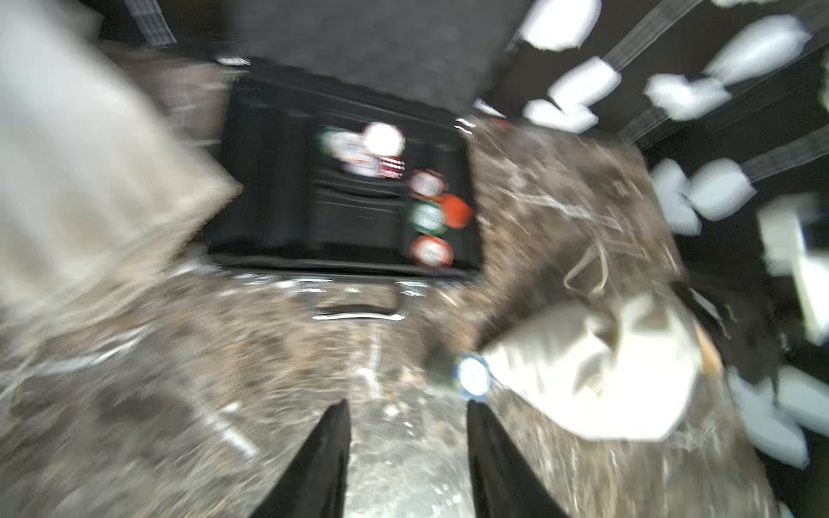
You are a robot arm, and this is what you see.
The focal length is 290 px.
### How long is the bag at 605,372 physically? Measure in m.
0.196 m

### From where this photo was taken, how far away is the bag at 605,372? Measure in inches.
10.9 in

